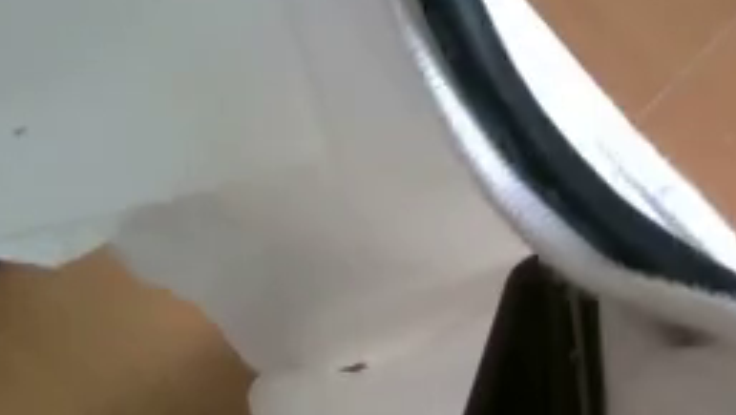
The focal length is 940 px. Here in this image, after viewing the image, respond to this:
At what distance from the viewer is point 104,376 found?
121.7cm

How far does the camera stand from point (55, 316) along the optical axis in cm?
122.7

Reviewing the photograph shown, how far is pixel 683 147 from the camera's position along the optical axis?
138.5 centimetres

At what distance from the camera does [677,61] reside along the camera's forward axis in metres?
1.41

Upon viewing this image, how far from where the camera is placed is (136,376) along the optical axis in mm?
1222

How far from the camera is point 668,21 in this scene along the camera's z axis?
142.5 centimetres

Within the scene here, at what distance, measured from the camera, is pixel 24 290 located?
122.5 cm
